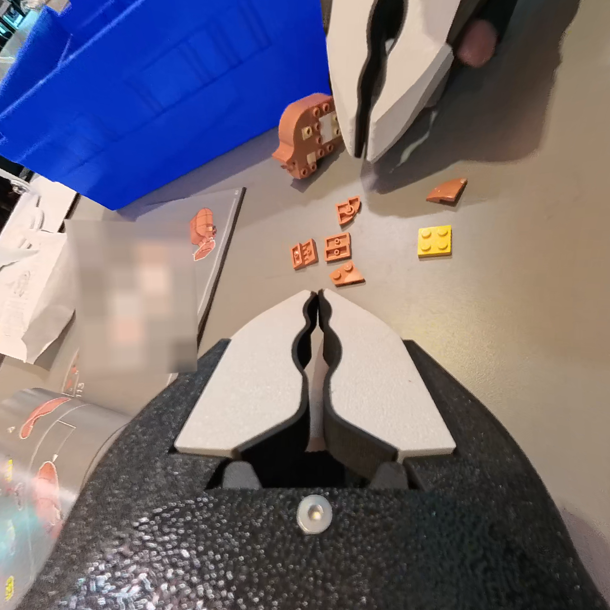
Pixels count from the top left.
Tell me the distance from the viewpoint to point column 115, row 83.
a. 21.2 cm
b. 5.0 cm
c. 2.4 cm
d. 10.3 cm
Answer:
a
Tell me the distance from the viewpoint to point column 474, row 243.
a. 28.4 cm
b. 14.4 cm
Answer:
b
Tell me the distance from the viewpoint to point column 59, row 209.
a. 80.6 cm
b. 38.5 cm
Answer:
b
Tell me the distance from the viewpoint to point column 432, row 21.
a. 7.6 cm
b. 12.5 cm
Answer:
b
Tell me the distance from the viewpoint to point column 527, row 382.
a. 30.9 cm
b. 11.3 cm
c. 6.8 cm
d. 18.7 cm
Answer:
b
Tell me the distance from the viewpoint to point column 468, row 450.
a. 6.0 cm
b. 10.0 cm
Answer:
a
